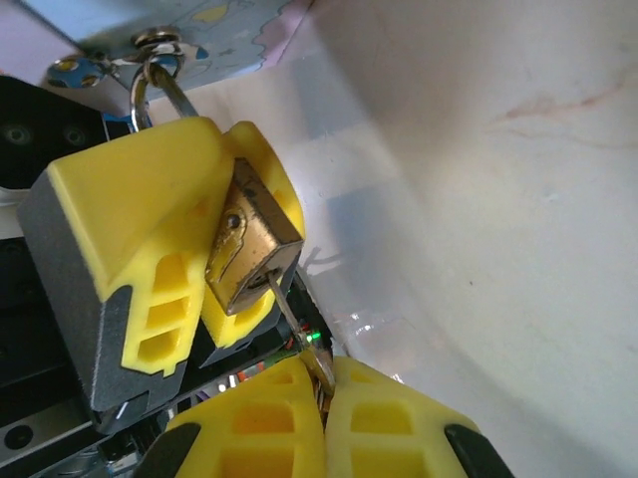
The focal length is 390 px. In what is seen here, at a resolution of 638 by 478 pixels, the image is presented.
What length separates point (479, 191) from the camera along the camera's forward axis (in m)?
0.064

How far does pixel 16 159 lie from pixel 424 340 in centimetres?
14.8

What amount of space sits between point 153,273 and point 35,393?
0.066 m

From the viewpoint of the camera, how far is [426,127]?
0.073 m

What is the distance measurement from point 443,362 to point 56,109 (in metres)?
0.161

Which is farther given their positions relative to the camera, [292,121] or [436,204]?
[292,121]

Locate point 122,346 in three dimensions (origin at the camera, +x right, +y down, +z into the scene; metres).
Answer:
(-0.043, 0.023, 0.085)

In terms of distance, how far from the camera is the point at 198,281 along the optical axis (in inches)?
3.60

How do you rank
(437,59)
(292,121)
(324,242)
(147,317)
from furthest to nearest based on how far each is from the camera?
1. (324,242)
2. (292,121)
3. (147,317)
4. (437,59)

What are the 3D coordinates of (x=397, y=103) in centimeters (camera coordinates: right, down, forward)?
(1.6, -2.8, 8.0)

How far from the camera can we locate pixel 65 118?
147 millimetres

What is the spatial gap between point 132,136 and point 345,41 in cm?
5.4

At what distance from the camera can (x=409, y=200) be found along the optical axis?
9.2 centimetres

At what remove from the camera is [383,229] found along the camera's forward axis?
0.384 feet

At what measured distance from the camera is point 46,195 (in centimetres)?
8.4

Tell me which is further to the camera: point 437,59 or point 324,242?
point 324,242

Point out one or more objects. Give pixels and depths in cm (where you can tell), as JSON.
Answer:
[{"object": "key", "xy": [287, 309]}, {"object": "padlock", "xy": [250, 247], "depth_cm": 8.2}]

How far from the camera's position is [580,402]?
0.059 metres
